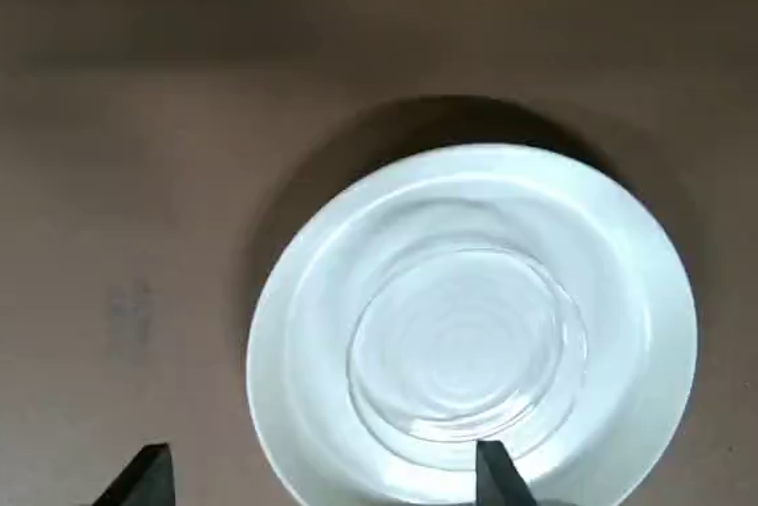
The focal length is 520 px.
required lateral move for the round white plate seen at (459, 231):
right
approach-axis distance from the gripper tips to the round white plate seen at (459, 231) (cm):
6.4
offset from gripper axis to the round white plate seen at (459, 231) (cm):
5.0 to the right / 6.2 up
